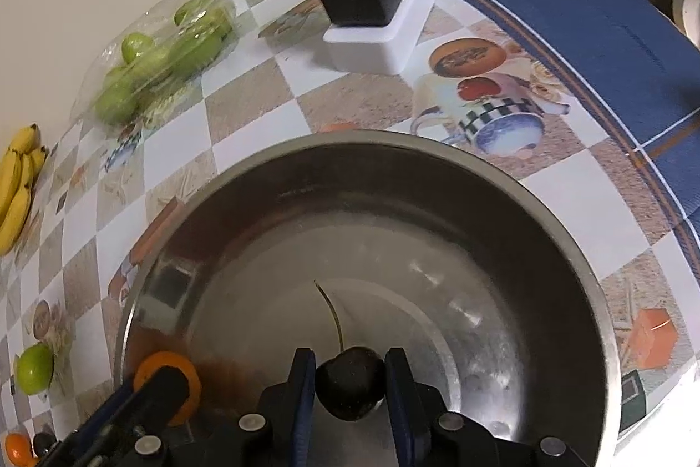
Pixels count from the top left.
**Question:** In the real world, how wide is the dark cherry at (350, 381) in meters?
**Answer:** About 0.03 m

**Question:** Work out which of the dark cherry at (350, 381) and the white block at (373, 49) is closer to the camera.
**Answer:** The dark cherry

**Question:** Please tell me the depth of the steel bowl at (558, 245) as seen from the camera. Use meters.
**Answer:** About 0.11 m

